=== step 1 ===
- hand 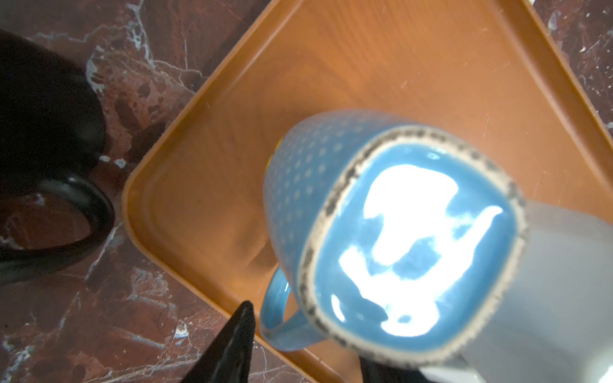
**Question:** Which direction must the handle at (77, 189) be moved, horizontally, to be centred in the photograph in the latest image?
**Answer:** right

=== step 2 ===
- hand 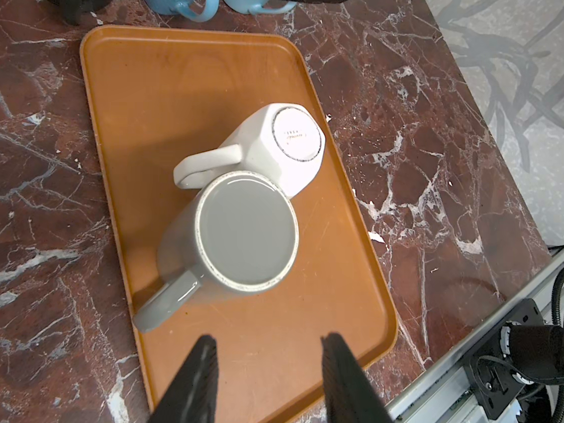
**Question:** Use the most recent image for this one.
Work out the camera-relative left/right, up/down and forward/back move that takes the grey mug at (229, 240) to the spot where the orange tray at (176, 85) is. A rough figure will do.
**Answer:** left: 8 centimeters; up: 12 centimeters; forward: 15 centimeters

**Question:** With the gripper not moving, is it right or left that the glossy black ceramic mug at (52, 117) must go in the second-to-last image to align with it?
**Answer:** right

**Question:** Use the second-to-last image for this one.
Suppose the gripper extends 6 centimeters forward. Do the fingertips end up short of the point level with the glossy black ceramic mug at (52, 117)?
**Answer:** nope

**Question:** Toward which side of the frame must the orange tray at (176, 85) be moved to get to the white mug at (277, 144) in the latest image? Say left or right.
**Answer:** right

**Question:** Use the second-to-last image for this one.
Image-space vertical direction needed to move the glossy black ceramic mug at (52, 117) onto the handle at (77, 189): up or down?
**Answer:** down

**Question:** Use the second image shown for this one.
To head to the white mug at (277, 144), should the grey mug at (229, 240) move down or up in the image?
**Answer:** up

